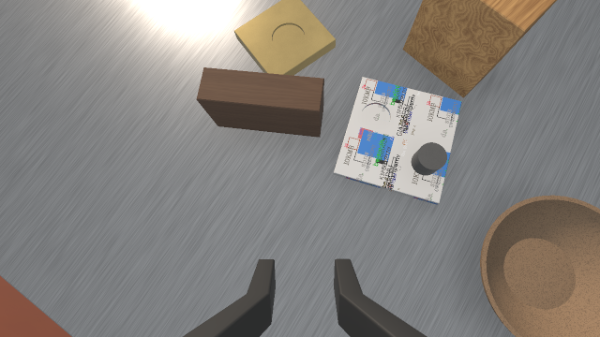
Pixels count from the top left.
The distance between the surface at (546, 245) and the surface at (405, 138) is 17 centimeters.
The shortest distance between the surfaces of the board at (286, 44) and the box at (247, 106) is 2 centimeters.
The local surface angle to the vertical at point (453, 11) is 0 deg.
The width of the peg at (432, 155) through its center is 3 centimeters.
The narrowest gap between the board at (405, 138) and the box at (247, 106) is 3 centimeters.
